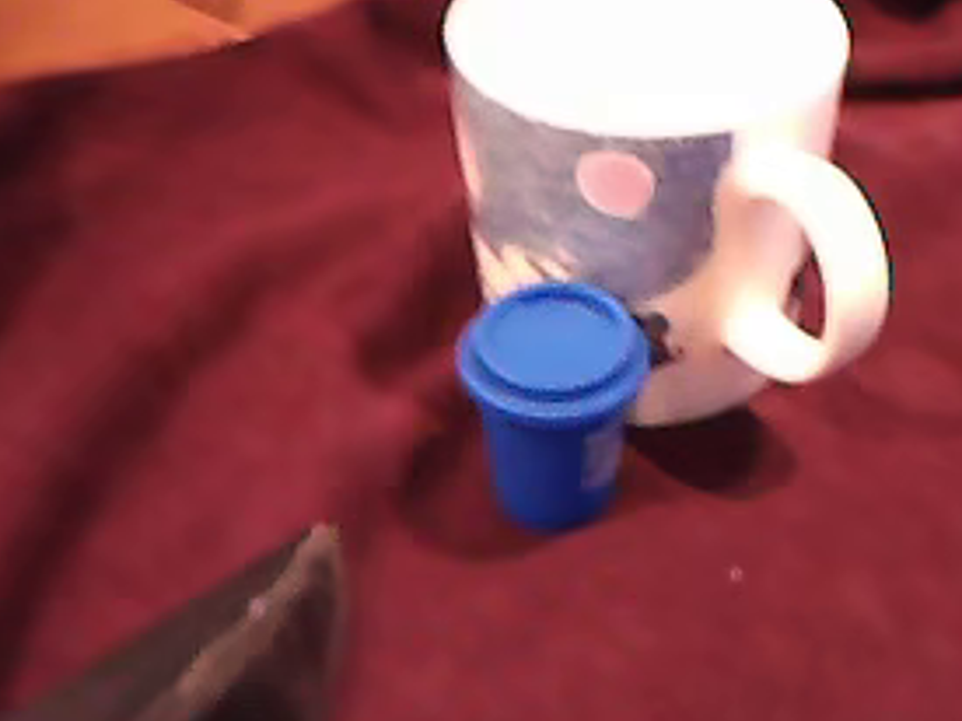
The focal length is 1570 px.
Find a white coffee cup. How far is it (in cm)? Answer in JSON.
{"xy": [641, 82], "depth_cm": 32.3}
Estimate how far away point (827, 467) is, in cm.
33.2
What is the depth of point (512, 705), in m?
0.28
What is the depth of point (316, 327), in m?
0.36
